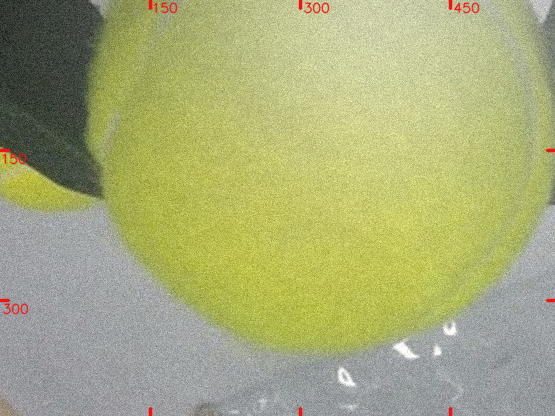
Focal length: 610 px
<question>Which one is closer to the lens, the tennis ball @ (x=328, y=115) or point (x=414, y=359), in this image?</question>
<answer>The tennis ball @ (x=328, y=115).</answer>
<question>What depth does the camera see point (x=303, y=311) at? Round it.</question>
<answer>3 inches.</answer>
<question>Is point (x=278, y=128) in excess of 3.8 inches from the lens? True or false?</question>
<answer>False.</answer>
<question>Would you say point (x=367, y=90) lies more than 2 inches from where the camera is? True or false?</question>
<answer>True.</answer>
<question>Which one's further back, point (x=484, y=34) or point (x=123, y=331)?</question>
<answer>Point (x=123, y=331).</answer>
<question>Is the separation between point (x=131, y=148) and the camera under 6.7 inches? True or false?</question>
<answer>True.</answer>
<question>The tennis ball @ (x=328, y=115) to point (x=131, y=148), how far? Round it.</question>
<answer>1 inch.</answer>
